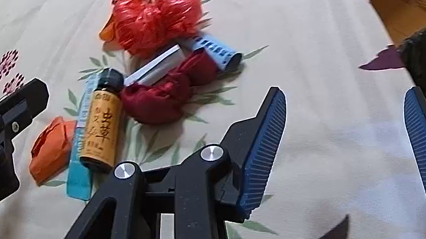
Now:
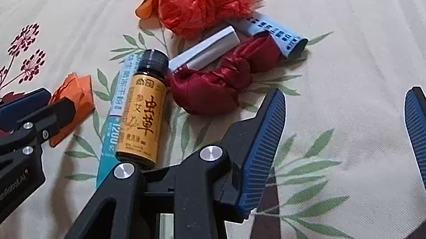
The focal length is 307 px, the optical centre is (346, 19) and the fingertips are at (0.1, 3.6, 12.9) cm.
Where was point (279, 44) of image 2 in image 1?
[215, 59]
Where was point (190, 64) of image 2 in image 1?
[142, 80]
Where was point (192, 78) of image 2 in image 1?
[139, 92]
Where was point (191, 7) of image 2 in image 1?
[142, 29]
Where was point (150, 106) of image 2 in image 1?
[107, 117]
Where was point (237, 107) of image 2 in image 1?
[181, 117]
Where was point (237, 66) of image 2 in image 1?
[177, 80]
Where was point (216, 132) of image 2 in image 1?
[165, 138]
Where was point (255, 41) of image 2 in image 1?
[193, 57]
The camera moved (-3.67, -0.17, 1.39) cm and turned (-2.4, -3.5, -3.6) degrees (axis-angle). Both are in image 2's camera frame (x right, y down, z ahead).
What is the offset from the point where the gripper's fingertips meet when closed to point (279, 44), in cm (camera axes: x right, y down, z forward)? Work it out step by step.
In image 1: (215, 59)
Lens distortion: too large to triangulate
Estimated depth ~ 19.2 cm
Right of the camera = (x - centre x) * depth / focal length = (279 - 346) * 19.2 / 307 = -4.2 cm
Down from the camera = (y - centre y) * depth / focal length = (44 - 19) * 19.2 / 307 = 1.6 cm
From the fingertips = (right, down, depth) - fingertips = (-4.2, 1.6, 19.2) - (0.1, 3.6, 12.9) = (-4.3, -2.0, 6.3) cm
Would the fingertips close on that exact spot? no
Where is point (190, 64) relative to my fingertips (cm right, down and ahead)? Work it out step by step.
In image 1: (142, 80)
Lens distortion: too large to triangulate
Estimated depth ~ 17.8 cm
Right of the camera ~ -10.1 cm
Down from the camera ~ 2.9 cm
From the fingertips = (right, down, depth) - fingertips = (-10.1, 2.9, 17.8) - (0.1, 3.6, 12.9) = (-10.2, -0.7, 4.9) cm
Would the fingertips close on that exact spot? no
